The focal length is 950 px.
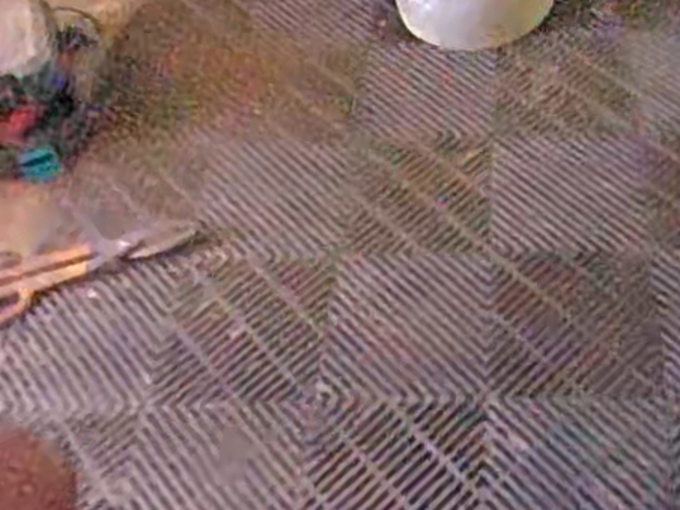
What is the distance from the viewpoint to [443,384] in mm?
1156

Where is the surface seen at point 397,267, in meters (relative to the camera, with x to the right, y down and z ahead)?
(0.077, 0.014, 1.257)

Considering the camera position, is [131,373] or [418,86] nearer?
[131,373]

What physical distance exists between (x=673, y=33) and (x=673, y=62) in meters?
0.060

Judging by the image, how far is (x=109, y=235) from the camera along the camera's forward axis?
4.442 ft

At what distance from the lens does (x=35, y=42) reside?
58.05 inches

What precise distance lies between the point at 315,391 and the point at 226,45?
694 millimetres

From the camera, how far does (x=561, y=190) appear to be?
1.300 meters

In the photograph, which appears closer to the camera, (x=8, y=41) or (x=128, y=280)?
(x=128, y=280)

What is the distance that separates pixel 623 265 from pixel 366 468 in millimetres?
407

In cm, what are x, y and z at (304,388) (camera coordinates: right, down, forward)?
(-3.7, 15.5, 118.1)

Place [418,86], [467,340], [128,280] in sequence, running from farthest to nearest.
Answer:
[418,86], [128,280], [467,340]

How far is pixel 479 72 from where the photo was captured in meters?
1.442

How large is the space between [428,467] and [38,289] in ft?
1.863

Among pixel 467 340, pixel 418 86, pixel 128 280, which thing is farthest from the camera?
pixel 418 86

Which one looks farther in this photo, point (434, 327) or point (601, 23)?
point (601, 23)

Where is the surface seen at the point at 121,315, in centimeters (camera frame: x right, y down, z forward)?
(-27.0, 7.1, 128.4)

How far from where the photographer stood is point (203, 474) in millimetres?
1144

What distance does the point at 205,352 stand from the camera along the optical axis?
123.4cm

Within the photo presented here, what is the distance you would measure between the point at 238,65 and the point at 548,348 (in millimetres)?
733

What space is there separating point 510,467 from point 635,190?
0.431 metres

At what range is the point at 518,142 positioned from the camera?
1350 millimetres

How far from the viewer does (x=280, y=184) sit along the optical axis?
1.386 metres
